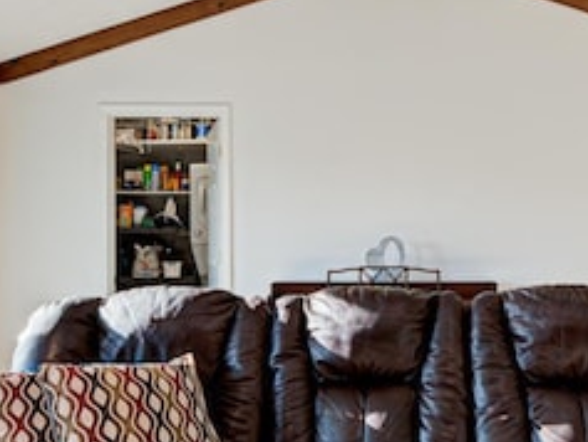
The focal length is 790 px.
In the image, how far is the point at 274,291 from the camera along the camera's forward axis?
18.2 feet

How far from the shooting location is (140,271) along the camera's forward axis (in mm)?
6373

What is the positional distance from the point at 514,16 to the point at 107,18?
9.16 ft

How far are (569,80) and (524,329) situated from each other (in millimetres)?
3597

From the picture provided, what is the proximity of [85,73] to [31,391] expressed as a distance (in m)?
4.07

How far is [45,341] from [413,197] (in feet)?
11.4

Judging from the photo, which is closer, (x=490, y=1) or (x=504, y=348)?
(x=504, y=348)

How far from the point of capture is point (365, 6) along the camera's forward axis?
18.7 feet

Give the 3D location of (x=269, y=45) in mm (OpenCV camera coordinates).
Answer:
(-149, -1238, 5759)

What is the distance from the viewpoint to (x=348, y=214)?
18.5ft

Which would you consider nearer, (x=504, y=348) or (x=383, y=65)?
(x=504, y=348)

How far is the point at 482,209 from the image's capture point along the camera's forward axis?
5522 mm

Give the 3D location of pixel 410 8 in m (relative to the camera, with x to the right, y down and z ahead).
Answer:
(0.85, -1.52, 5.66)

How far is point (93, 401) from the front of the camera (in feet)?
6.90

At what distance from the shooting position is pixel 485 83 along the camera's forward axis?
5555 mm

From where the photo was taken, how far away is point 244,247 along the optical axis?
18.8 ft

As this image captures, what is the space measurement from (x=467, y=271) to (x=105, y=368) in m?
3.73

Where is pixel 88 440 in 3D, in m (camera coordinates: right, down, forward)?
(-0.49, 0.54, 2.04)

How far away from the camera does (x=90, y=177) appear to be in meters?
5.90

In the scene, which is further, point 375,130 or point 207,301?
point 375,130

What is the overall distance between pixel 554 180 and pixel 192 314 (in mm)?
3673
